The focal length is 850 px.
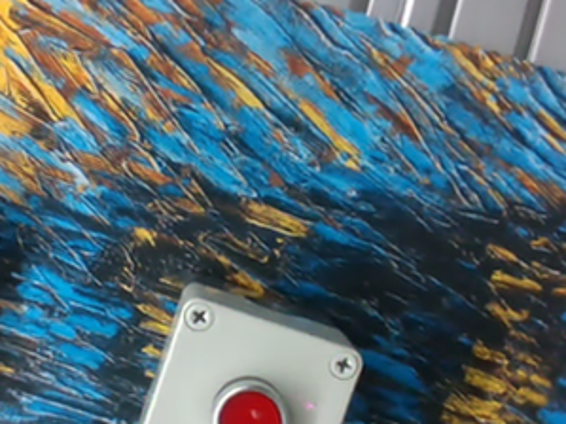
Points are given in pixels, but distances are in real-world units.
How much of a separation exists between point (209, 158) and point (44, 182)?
0.08 m

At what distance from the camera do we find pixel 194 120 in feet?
1.33

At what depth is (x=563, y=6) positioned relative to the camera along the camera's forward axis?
424 mm

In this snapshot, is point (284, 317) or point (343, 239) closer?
point (284, 317)

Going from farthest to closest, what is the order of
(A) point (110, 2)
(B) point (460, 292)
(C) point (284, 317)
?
(B) point (460, 292)
(A) point (110, 2)
(C) point (284, 317)

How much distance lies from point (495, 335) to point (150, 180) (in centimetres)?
18.3

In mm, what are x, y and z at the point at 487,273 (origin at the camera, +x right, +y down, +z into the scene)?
(97, 30, 426)

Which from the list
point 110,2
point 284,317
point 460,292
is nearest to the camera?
point 284,317

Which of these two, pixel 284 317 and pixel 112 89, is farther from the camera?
pixel 112 89

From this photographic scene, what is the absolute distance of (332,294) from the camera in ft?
1.37

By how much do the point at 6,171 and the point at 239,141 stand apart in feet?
0.37

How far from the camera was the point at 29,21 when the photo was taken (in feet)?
1.29

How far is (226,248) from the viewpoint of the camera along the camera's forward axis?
41.2 cm

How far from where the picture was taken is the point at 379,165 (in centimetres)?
41.7

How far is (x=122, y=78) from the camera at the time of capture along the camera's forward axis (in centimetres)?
40.1

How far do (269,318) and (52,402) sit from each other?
13.6 centimetres

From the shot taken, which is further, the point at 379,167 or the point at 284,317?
the point at 379,167

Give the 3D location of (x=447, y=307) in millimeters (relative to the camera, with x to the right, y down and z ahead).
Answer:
(79, 46, 425)

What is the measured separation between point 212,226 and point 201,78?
70 millimetres

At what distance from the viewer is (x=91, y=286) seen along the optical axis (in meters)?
0.41

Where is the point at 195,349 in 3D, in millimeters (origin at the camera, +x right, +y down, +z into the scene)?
(-34, 54, 330)

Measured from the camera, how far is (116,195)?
404 millimetres

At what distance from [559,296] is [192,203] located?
182 mm
